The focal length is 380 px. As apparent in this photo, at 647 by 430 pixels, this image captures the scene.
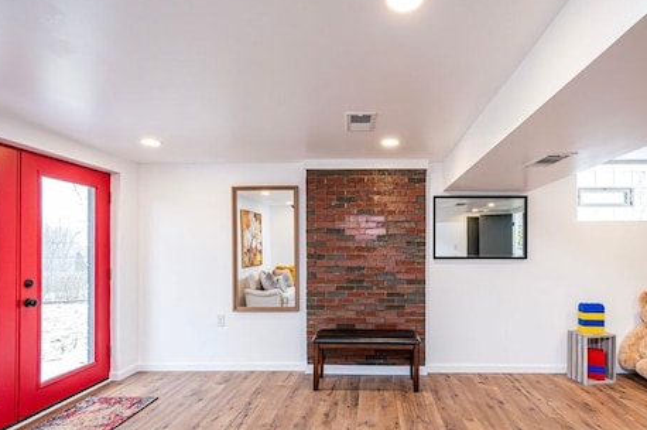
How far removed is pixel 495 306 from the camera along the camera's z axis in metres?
3.89

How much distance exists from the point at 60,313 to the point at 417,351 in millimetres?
3176

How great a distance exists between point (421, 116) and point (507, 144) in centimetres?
67

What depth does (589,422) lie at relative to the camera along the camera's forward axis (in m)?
2.60

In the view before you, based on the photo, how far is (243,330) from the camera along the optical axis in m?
4.29

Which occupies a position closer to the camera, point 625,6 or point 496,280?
point 625,6

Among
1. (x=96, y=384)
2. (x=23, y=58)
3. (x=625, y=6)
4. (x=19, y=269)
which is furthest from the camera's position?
(x=96, y=384)

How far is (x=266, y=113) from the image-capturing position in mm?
2801

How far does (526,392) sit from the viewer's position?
10.6 ft

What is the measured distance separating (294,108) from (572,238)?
10.6 ft

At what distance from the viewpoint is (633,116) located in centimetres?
174

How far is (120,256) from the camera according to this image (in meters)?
4.25

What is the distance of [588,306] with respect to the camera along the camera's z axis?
11.5ft

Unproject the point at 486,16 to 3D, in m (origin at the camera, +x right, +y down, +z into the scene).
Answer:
(0.65, -0.78, 1.53)

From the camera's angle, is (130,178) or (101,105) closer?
(101,105)

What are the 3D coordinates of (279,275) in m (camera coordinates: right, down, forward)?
(-0.48, 0.69, 4.35)

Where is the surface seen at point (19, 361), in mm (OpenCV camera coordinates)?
(-2270, 1119, 3085)

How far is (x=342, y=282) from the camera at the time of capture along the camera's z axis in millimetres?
4064

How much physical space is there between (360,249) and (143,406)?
242cm

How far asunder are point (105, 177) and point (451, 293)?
379 centimetres

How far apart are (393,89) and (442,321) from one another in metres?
2.67

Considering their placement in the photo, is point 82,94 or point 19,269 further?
point 19,269

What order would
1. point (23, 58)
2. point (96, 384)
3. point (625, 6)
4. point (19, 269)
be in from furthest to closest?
1. point (96, 384)
2. point (19, 269)
3. point (23, 58)
4. point (625, 6)
